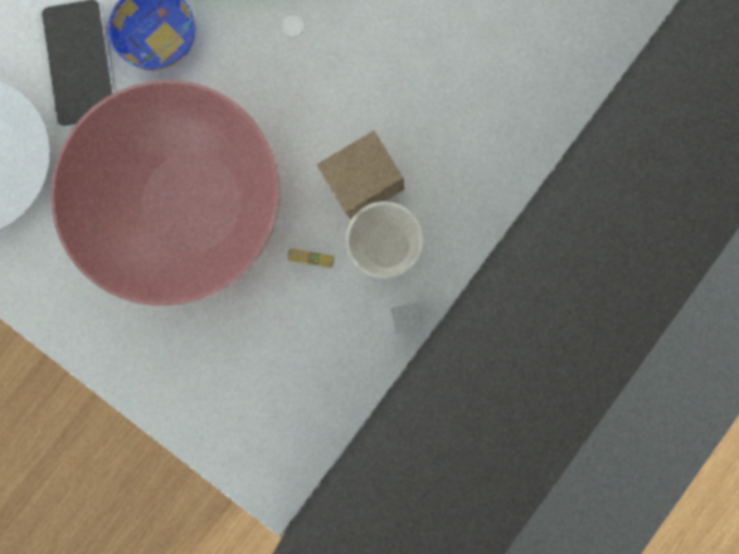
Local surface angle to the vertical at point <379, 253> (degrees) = 90
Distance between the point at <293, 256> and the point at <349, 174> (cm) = 11.7
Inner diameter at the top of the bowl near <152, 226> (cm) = 22.4
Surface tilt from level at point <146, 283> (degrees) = 52
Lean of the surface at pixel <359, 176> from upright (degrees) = 90
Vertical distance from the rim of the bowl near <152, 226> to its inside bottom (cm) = 7.3
